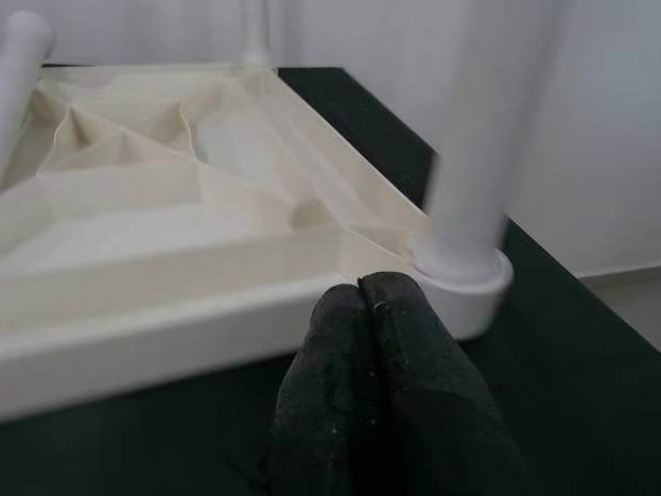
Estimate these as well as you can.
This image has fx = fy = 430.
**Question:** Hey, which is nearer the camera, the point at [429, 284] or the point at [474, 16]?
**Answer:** The point at [474, 16].

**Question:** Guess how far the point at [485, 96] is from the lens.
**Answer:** 170 mm.

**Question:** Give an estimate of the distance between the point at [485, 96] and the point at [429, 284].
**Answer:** 87 mm.

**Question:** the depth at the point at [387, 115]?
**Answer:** 535 mm.

